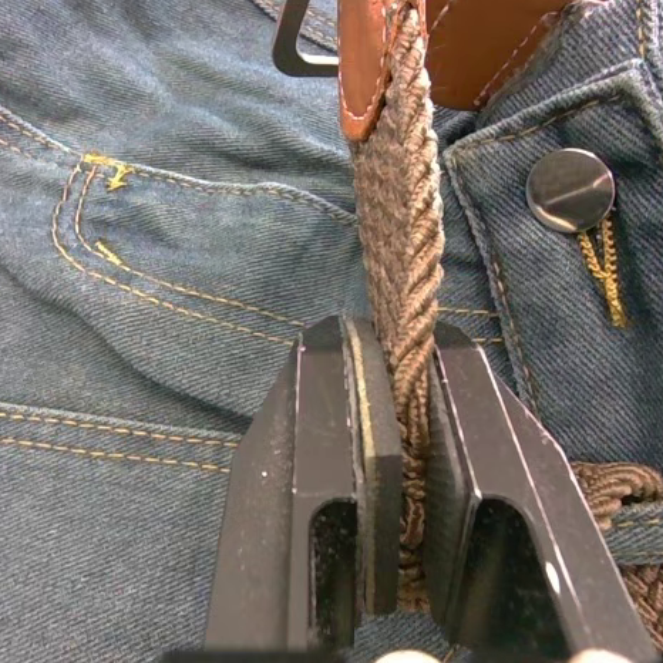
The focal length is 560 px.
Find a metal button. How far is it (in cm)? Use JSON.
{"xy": [572, 188], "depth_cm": 9.9}
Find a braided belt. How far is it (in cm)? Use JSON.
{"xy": [394, 265], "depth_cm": 7.4}
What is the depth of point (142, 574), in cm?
9.9
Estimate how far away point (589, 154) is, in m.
0.098
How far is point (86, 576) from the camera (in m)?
0.099
